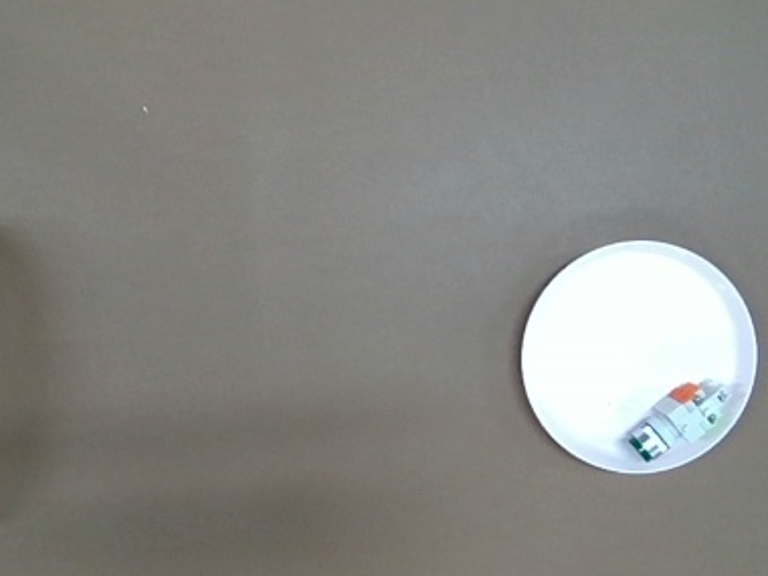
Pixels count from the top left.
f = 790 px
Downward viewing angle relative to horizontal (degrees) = 89
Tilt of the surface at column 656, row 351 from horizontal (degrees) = 3
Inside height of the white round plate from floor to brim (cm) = 1.4
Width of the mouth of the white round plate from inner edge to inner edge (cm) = 17.4
